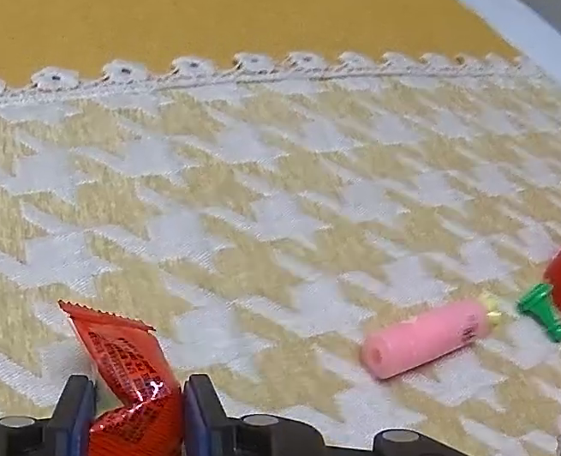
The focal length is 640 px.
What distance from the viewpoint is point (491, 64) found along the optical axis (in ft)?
1.43

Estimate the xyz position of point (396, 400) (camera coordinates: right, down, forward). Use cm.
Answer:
(4.1, 5.7, 21.1)

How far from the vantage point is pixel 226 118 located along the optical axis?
0.29 metres

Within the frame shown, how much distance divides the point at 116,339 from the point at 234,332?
63mm

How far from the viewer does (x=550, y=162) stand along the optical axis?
1.189 feet

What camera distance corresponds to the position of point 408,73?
0.38m

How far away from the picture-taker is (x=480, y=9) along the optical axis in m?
0.53

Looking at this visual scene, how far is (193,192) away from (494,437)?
0.15 metres

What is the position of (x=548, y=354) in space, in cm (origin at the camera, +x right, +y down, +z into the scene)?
(11.5, 5.1, 25.0)

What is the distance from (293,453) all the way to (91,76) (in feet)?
0.77

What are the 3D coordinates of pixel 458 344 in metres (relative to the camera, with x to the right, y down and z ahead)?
(0.066, 0.041, 0.225)

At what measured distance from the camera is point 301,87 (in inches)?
12.98

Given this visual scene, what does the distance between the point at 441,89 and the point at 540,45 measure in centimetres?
20.4

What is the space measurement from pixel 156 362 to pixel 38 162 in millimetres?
122

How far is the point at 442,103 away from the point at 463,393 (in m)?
0.20

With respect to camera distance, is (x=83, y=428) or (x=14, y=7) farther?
(x=14, y=7)

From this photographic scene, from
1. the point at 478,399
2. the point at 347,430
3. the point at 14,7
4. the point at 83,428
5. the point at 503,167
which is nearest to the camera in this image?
the point at 83,428

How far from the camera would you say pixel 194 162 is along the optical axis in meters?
0.26

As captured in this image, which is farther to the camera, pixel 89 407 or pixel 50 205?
pixel 50 205

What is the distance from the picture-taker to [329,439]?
0.631 ft

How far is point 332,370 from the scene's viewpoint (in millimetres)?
211

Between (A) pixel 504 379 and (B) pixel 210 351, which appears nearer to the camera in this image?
(B) pixel 210 351

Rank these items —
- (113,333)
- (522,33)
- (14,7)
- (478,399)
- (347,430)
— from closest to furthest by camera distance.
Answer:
1. (113,333)
2. (347,430)
3. (478,399)
4. (14,7)
5. (522,33)
